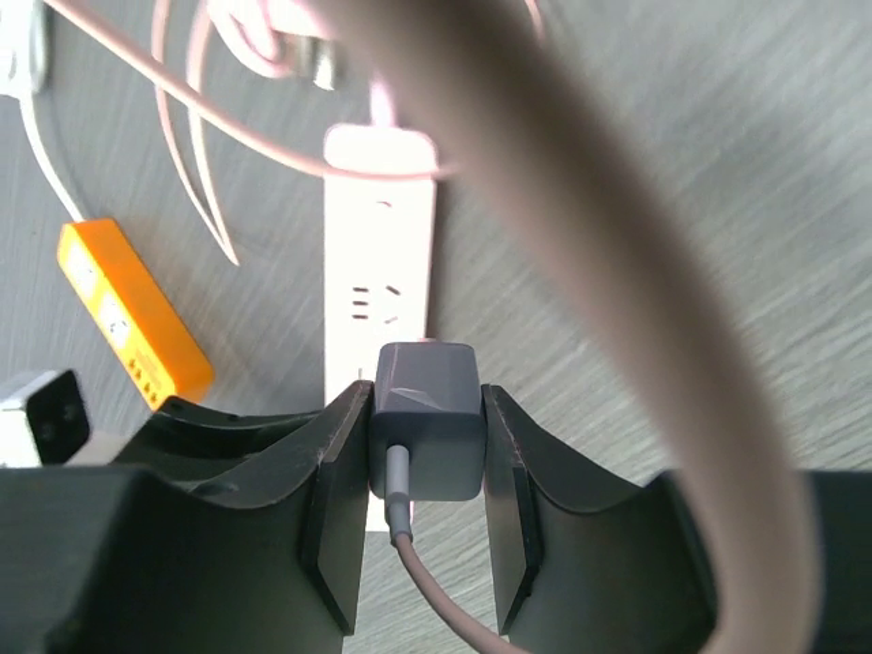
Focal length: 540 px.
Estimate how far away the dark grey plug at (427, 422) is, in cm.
14.1
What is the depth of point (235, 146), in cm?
31.3
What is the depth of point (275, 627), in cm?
6.7
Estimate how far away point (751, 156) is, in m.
0.17
